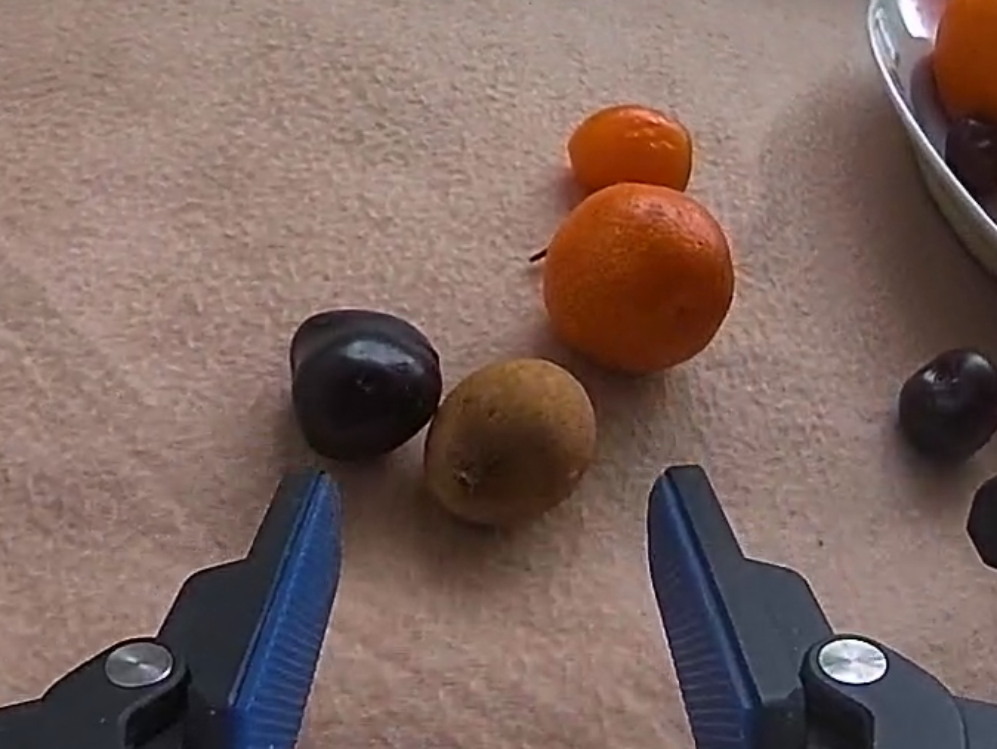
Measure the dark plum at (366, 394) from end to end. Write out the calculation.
Actual size ≈ 2.6 cm
Opposite edges: (363, 309), (369, 463)
Size in pixels = √((369 - 363)² + (463 - 309)²) = 154 px
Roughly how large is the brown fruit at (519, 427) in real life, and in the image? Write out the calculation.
Actual size ≈ 3.0 cm
Opposite edges: (458, 520), (560, 367)
Size in pixels = √((560 - 458)² + (520 - 367)²) = 184 px
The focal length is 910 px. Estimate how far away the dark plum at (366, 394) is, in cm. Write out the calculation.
Distance from the camera = focal length · actual size / size in pixels = 910 · 2.6 / 154 = 15.4 cm
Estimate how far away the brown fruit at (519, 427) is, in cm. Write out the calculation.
Distance from the camera = focal length · actual size / size in pixels = 910 · 3.0 / 184 = 14.8 cm
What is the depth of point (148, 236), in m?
0.17
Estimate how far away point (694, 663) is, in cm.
9.1
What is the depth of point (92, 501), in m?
0.13
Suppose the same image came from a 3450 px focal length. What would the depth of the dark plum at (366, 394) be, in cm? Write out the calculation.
Distance from the camera = focal length · actual size / size in pixels = 3450 · 2.6 / 154 = 58.2 cm
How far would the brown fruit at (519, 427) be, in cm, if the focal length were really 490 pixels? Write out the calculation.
Distance from the camera = focal length · actual size / size in pixels = 490 · 3.0 / 184 = 8.0 cm
